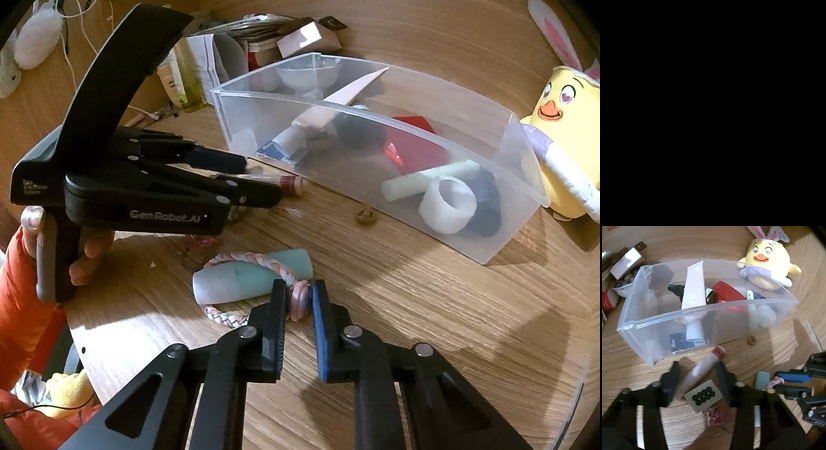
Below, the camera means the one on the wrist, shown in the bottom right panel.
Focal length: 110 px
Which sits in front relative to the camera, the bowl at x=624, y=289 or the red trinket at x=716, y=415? The red trinket.
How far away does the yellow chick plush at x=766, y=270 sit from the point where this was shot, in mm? Approximately 186 mm.
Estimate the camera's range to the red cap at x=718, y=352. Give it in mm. Approximately 127 mm.
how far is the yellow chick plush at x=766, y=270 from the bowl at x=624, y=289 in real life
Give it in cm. Approximately 33 cm.
